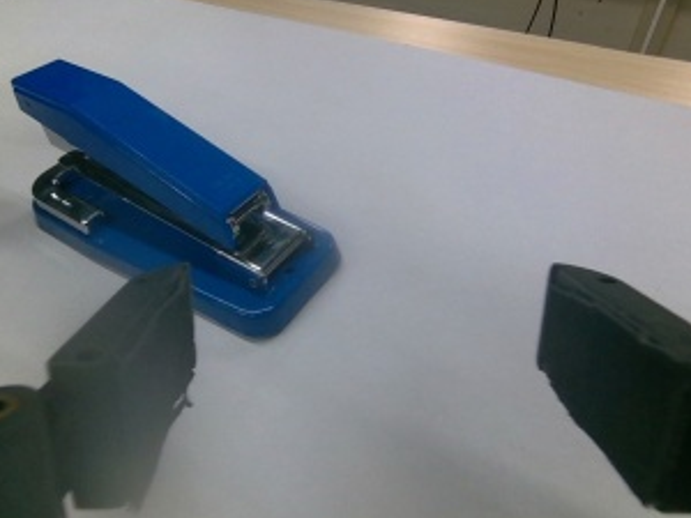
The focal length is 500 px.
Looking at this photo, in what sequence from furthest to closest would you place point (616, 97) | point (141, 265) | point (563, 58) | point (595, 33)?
point (595, 33) → point (563, 58) → point (616, 97) → point (141, 265)

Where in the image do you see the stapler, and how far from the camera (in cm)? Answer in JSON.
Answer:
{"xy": [169, 194], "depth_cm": 16.4}

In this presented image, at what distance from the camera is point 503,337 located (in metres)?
0.161

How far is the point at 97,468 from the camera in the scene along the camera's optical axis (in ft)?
0.220

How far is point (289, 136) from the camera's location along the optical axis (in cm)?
25.1

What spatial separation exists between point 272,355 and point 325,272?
3.6cm

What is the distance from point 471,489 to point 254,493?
5.6cm

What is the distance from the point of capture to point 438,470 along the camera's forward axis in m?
0.133

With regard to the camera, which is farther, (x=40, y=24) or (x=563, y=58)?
(x=40, y=24)

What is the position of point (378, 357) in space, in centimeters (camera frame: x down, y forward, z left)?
(3.1, 15.8, -1.0)

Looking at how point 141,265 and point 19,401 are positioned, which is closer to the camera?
point 19,401

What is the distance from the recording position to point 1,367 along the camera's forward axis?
0.523ft

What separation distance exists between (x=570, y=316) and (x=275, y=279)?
0.100 meters

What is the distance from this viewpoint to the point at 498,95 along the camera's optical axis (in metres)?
0.270

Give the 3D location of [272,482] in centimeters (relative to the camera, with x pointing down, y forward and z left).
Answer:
(6.0, 13.1, 1.9)

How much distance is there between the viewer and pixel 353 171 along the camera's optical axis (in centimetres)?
22.8

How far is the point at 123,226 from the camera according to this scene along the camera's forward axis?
0.188 m

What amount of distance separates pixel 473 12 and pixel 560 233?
1287 millimetres
